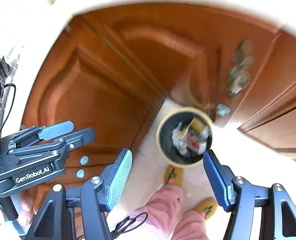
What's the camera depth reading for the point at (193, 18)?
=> It's roughly 0.156 meters from the lens.
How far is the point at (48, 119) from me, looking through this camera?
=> Somewhere near 0.312 meters.
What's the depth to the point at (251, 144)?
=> I'd say 0.608 meters.
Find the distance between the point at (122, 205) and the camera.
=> Looks like 0.854 meters.
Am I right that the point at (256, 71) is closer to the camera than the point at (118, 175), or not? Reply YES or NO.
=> NO
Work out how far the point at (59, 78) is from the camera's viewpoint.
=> Roughly 0.295 meters from the viewpoint.
